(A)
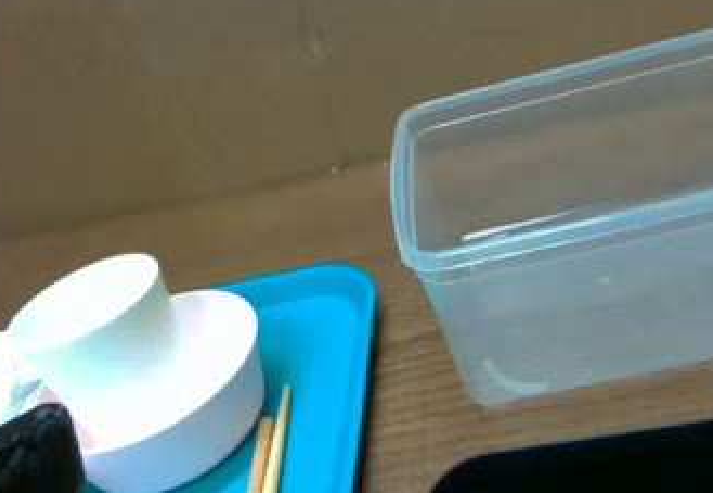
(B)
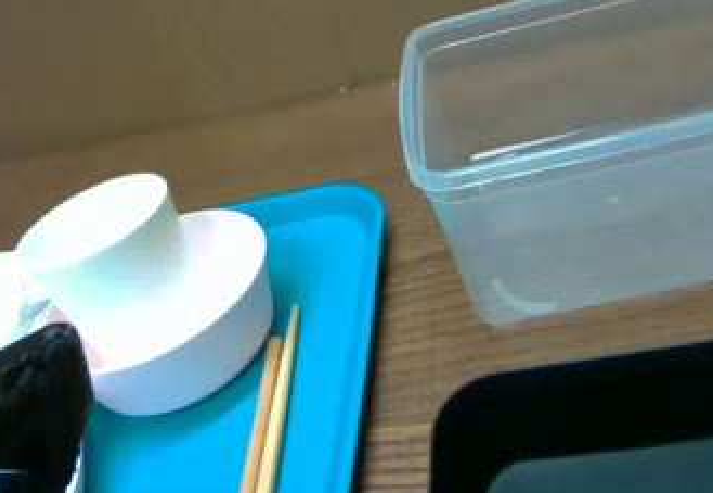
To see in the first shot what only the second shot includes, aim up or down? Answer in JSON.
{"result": "down"}
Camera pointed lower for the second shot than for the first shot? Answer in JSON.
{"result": "yes"}
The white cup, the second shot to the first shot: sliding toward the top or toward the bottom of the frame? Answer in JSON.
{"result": "toward the bottom"}
